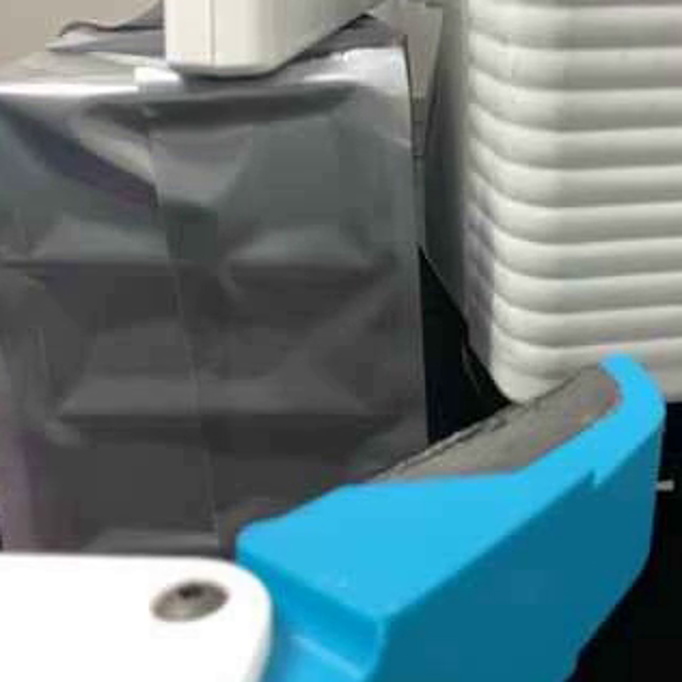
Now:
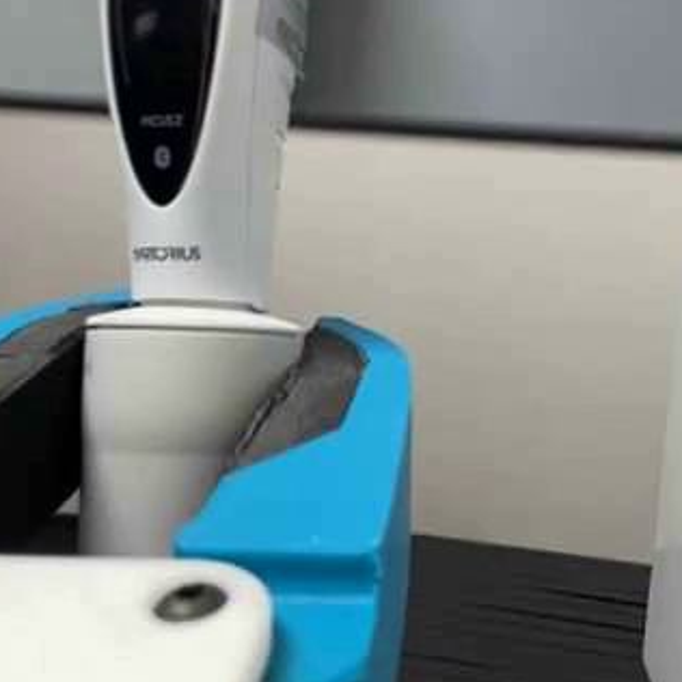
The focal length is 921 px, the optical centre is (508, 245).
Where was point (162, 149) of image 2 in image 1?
out of view
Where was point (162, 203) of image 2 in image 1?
out of view
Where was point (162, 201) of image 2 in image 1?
out of view
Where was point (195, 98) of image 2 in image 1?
out of view
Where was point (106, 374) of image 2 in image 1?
out of view
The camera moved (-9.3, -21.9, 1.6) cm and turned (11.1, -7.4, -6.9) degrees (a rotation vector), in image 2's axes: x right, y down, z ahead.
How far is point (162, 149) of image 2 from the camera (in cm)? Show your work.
In image 1: out of view, so can't triangulate
Depth ≈ 11.8 cm
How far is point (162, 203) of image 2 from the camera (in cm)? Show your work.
In image 1: out of view, so can't triangulate
Depth ≈ 11.8 cm
